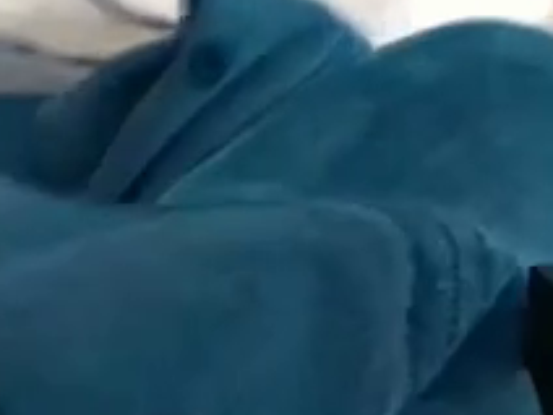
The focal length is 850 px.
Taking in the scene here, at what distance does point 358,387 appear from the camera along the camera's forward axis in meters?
0.093

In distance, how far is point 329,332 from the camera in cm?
9.3

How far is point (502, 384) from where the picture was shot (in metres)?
0.110

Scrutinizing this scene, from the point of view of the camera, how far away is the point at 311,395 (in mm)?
91

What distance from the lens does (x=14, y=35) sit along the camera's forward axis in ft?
0.781

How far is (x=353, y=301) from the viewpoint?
94 mm

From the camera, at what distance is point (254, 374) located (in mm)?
89

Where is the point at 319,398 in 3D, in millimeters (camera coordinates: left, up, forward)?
(-4, -20, 92)

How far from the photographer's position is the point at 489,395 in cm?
10.9

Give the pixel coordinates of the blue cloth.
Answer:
[251,283]

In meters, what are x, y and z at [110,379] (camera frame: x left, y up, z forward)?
(0.016, -0.017, 0.083)
